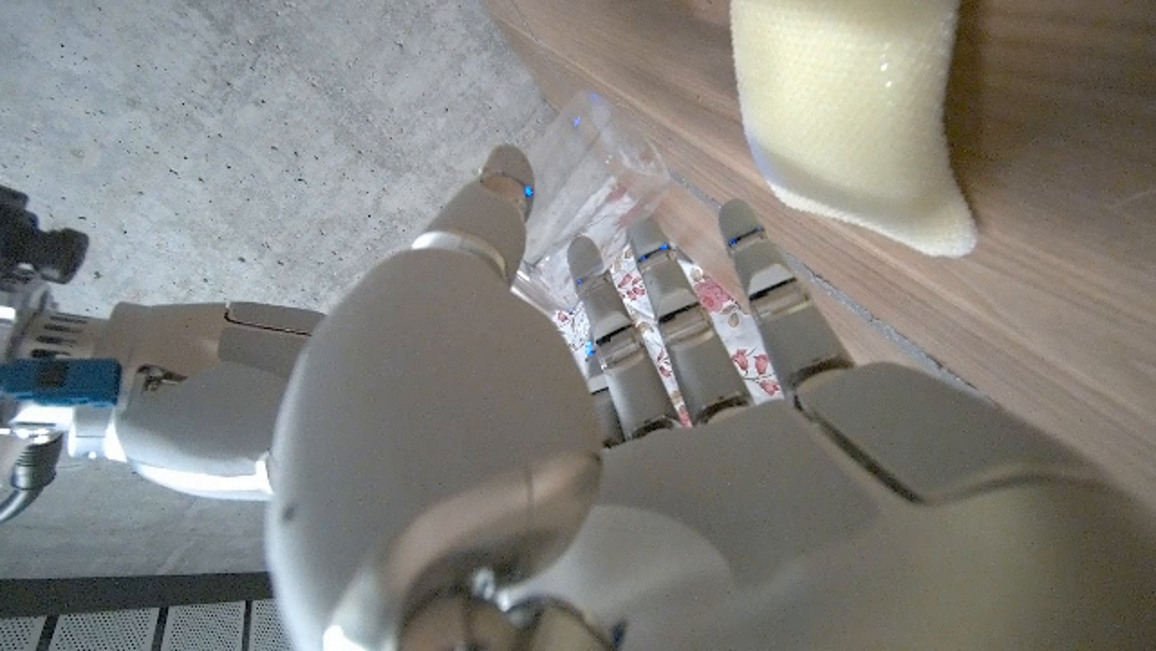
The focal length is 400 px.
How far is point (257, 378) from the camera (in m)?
0.151
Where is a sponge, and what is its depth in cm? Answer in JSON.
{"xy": [840, 60], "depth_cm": 11.4}
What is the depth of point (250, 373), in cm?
15.1
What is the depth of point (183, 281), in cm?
70.6
